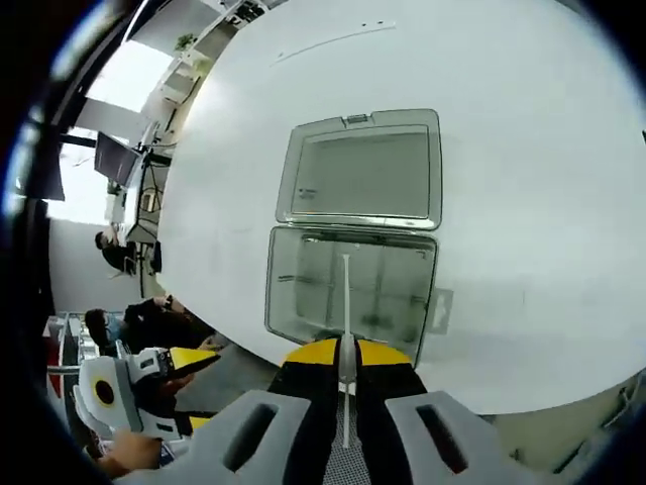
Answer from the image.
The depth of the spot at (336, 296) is 230 millimeters.
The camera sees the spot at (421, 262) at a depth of 194 millimeters.
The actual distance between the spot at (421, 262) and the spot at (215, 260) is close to 335 millimeters.
